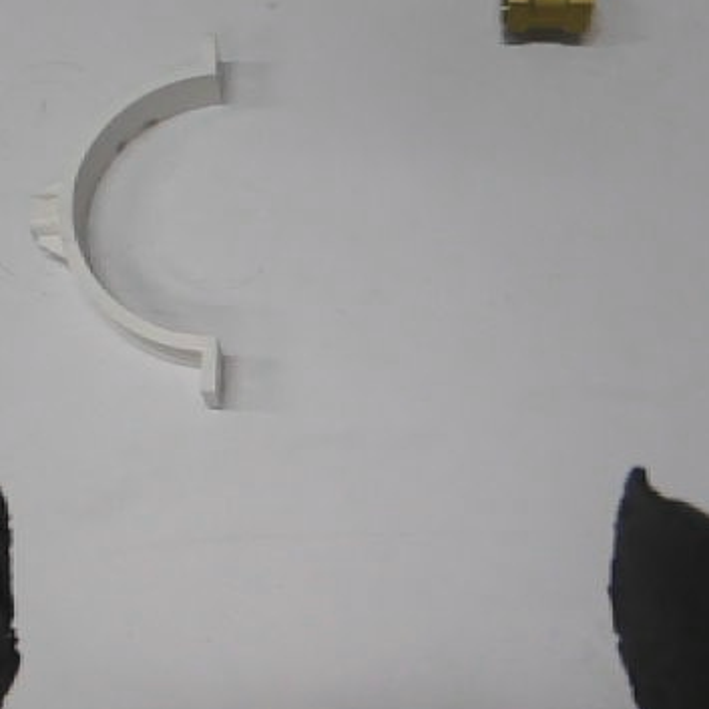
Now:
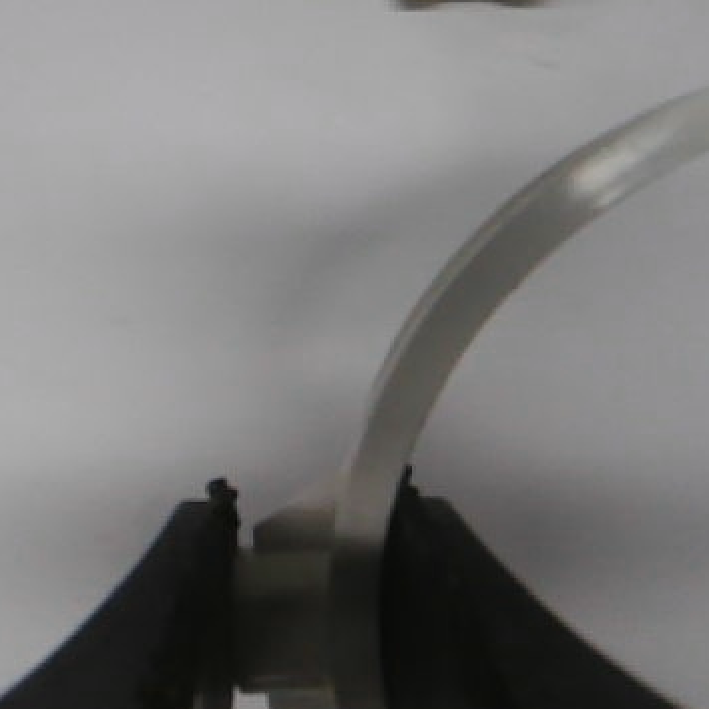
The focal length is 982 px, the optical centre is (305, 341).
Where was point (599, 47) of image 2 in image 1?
[622, 68]
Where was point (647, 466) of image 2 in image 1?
[664, 284]
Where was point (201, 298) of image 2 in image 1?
[390, 180]
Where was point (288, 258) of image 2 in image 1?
[442, 162]
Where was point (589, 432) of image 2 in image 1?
[626, 263]
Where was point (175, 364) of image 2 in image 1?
[373, 213]
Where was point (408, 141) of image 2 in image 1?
[513, 108]
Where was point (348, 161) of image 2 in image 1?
[478, 116]
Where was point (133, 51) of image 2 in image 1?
[360, 60]
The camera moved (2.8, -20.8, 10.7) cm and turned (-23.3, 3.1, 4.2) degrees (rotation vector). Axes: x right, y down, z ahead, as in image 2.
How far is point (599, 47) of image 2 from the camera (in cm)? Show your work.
In image 1: (622, 68)
Lens distortion: small
Without the rotation = (622, 68) rotated by (23.3, -3.1, -4.2) degrees = (590, -467)
Disparity in y = -467 − 47 = -514 px
Pixels from centre = -467 − 341 = -808 px
Depth = (focal length × move down − pixels from centre × move ahead) / disparity = (982 × (-20.8) − (-808) × 10.7) / (-514) = (-20425.6 − (-8645.6)) / (-514) = -11780 / (-514) = 22.9 cm
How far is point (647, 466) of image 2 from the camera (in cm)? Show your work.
In image 1: (664, 284)
Lens distortion: small
Without the rotation = (664, 284) rotated by (23.3, -3.1, -4.2) degrees = (622, -174)
Disparity in y = -174 − 466 = -640 px
Pixels from centre = -174 − 341 = -515 px
Depth = (focal length × move down − pixels from centre × move ahead) / disparity = (982 × (-20.8) − (-515) × 10.7) / (-640) = (-20425.6 − (-5510.5)) / (-640) = -14915.1 / (-640) = 23.3 cm
